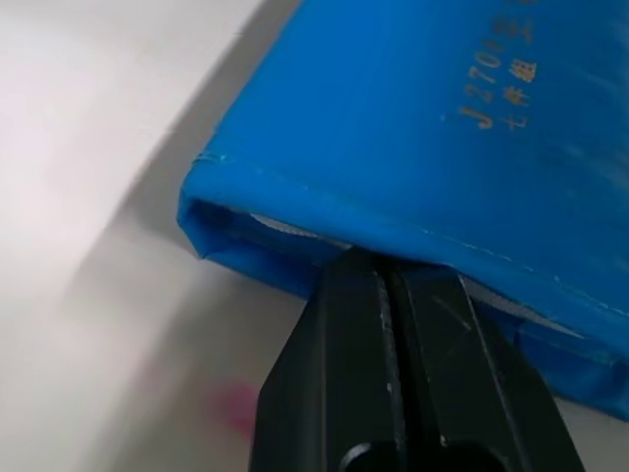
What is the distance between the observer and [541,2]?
13.3 centimetres

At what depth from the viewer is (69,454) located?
3.20 inches

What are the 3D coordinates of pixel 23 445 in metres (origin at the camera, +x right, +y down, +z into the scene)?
(-0.039, 0.028, 0.080)

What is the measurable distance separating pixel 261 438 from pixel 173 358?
0.109 feet

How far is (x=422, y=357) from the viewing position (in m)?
0.065

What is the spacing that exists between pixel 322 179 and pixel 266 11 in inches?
2.81

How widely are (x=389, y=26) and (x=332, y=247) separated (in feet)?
0.163

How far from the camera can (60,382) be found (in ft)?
0.282

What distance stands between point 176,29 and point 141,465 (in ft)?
0.304

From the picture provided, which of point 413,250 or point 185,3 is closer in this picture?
point 413,250

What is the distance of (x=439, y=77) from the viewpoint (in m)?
0.111

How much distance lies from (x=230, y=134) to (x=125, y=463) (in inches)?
1.95

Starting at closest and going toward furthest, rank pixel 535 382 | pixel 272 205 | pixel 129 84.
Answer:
pixel 535 382 → pixel 272 205 → pixel 129 84

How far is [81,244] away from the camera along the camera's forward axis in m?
0.098

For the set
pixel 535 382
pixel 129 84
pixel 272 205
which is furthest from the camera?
pixel 129 84

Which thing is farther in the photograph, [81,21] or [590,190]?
[81,21]

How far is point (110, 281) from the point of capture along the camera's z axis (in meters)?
0.096

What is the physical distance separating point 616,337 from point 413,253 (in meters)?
0.031

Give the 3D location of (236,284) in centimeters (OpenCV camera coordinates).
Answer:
(-1.3, 0.8, 10.1)

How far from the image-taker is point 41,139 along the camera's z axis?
10.7 cm

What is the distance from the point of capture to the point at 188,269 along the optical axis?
0.101 metres

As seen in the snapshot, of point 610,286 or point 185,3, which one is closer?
point 610,286

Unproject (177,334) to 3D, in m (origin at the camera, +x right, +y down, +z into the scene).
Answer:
(-0.021, 0.015, 0.094)
